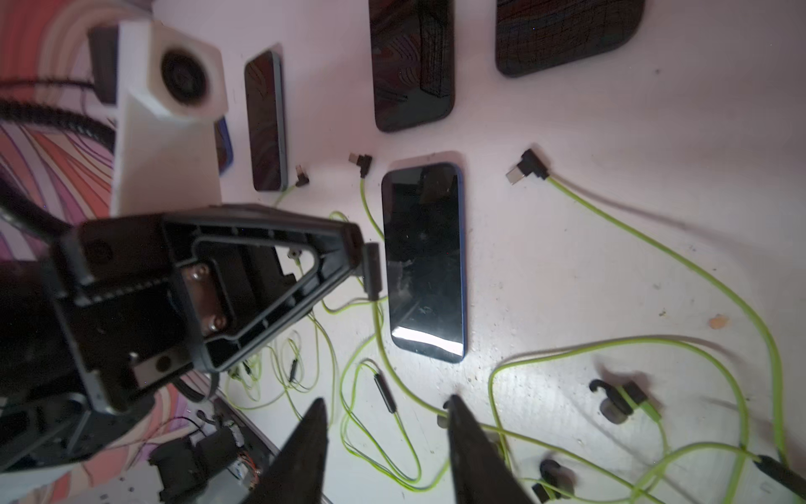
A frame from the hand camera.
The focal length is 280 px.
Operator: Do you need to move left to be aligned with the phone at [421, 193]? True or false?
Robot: False
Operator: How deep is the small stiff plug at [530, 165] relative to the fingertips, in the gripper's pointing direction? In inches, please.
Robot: 5 in
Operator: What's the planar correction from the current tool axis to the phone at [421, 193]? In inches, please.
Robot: 1 in right and 1 in up
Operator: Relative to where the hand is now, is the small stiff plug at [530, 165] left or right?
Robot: Right
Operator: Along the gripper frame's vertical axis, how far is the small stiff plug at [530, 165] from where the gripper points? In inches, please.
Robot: 2 in up
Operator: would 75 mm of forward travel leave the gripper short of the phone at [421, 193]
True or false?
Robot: True
